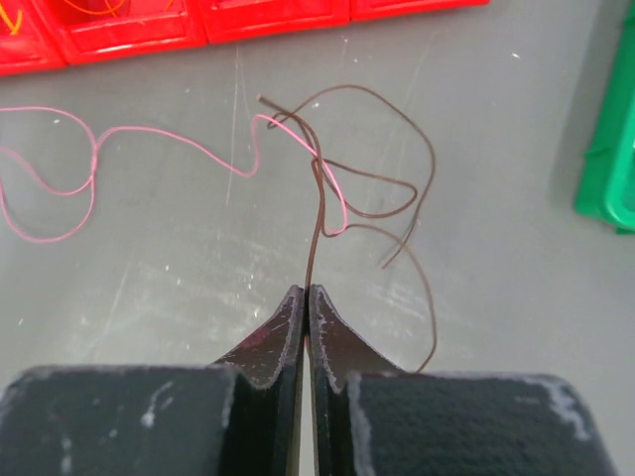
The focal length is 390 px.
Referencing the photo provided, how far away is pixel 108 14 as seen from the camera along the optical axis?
34.9 centimetres

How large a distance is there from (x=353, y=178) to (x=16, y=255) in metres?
0.315

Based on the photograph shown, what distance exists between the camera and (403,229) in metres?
0.347

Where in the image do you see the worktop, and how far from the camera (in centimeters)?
(149, 258), 34.9 centimeters

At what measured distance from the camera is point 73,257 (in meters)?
0.350

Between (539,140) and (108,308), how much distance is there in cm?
41.8

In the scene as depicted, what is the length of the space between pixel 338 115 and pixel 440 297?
18.6 cm

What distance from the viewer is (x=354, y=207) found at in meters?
0.348

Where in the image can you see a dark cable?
[318,227]

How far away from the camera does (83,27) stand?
308 mm

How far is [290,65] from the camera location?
0.353 m

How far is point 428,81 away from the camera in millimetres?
351

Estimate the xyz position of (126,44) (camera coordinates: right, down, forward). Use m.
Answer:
(-0.159, -0.165, 0.321)

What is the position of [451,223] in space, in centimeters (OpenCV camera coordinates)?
(12.0, -1.6, 34.7)

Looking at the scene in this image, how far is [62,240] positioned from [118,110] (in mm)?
129

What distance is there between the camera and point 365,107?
35.1 centimetres
